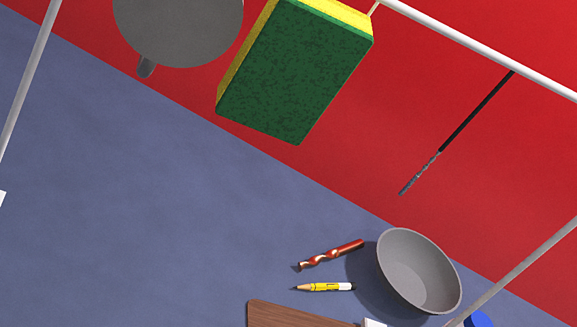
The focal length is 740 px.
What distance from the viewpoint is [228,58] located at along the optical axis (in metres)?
1.087

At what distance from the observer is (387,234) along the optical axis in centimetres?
91.8

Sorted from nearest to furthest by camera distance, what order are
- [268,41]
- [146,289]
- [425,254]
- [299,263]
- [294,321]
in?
1. [268,41]
2. [146,289]
3. [294,321]
4. [299,263]
5. [425,254]

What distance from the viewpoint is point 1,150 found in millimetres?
559

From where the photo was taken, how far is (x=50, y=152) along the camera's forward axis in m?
0.784

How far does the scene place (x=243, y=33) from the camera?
1.058 metres

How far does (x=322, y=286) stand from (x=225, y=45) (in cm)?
42.1

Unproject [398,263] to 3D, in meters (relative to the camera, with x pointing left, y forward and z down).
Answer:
(-0.139, 0.940, 0.127)

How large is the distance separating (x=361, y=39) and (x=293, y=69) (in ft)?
0.156

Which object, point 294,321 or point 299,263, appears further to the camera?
point 299,263

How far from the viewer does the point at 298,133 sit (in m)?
0.512

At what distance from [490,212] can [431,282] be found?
275 mm

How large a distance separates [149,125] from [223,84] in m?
0.402

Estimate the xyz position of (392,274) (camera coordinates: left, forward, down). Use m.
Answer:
(-0.130, 0.921, 0.137)

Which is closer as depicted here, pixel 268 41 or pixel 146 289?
pixel 268 41

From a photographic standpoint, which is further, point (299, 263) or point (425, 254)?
point (425, 254)

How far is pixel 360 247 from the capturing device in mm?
919

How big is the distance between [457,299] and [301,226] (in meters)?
0.209

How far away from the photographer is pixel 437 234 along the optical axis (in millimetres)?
1212

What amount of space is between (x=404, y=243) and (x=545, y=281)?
0.407 meters

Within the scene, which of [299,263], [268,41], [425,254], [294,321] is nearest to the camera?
[268,41]

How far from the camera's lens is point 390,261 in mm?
934

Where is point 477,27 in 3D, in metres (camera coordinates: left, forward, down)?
(-0.251, 0.987, -0.180)
